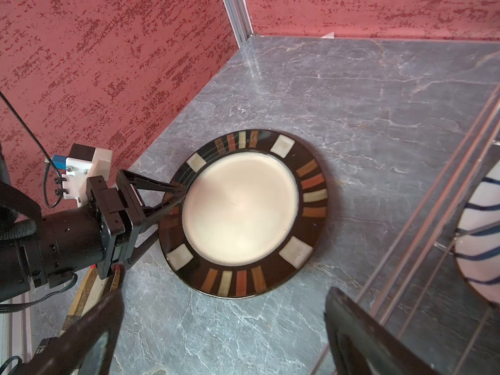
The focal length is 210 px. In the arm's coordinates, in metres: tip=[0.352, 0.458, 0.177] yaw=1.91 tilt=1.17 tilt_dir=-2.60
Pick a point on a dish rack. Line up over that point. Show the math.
Dish rack: pixel (425, 235)
Going straight down, the gripper lands at: (287, 330)
Gap right in the image ≈ 0.142 m
Gap up in the image ≈ 0.064 m
Image right, in the arm's axes = (cos(yaw), sin(yaw)) = (cos(1.91), sin(1.91)) = (-0.333, 0.943)
Image up, in the arm's axes = (-sin(yaw), cos(yaw)) = (-0.943, -0.333)
Move = gap right · image right + gap up · image up = 0.142 · (-0.333, 0.943) + 0.064 · (-0.943, -0.333) = (-0.108, 0.113) m
New position = tip + move = (0.352, 0.458) + (-0.108, 0.113) = (0.244, 0.571) m
Length of the move = √((-0.108)² + 0.113²) = 0.156 m
Lined up already (within 0.02 m)? 0.156 ≥ 0.02, so no
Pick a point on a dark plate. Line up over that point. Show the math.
Dark plate: pixel (227, 282)
Going straight down, the gripper lands at: (287, 330)
Gap right in the image ≈ -0.053 m
Gap up in the image ≈ 0.043 m
Image right, in the arm's axes = (cos(yaw), sin(yaw)) = (cos(1.91), sin(1.91)) = (-0.333, 0.943)
Image up, in the arm's axes = (-sin(yaw), cos(yaw)) = (-0.943, -0.333)
Move = gap right · image right + gap up · image up = -0.053 · (-0.333, 0.943) + 0.043 · (-0.943, -0.333) = (-0.023, -0.064) m
New position = tip + move = (0.352, 0.458) + (-0.023, -0.064) = (0.329, 0.394) m
Length of the move = √((-0.023)² + (-0.064)²) = 0.068 m
Lined up already (within 0.02 m)? 0.068 ≥ 0.02, so no
